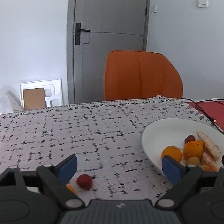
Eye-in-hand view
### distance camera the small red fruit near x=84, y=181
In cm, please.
20.6cm

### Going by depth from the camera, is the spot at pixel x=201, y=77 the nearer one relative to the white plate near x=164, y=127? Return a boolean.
False

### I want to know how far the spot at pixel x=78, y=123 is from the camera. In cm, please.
37.9cm

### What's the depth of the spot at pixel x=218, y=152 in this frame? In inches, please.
9.6in

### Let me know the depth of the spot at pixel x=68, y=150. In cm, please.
28.3cm

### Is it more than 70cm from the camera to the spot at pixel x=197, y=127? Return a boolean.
False

